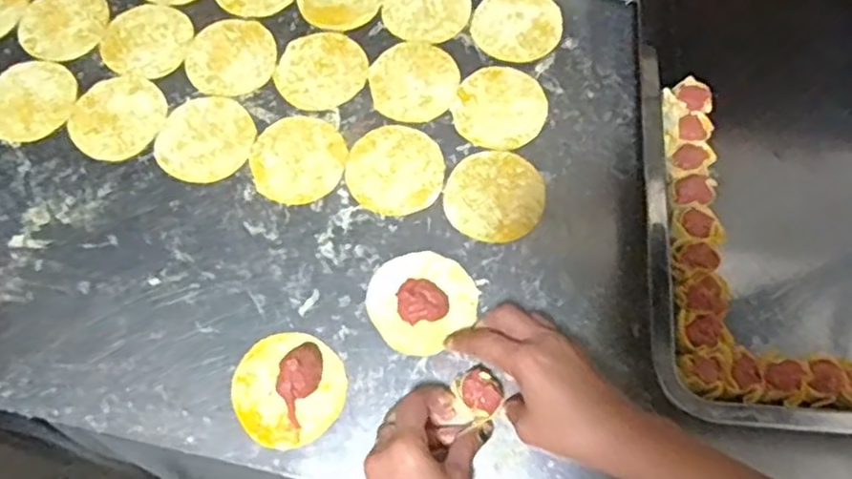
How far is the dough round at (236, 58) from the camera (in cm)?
64.5
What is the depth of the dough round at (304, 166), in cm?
60.7
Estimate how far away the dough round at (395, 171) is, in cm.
60.0
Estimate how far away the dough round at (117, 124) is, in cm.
62.5
